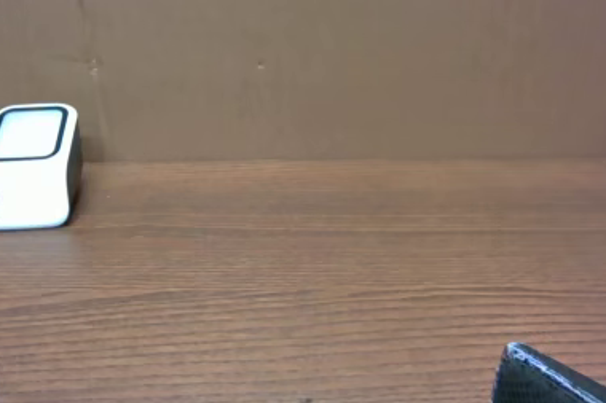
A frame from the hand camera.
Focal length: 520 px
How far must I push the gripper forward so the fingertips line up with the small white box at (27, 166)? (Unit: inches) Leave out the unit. 14.7
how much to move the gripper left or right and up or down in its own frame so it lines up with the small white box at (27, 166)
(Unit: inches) left by 8.0 and down by 4.6
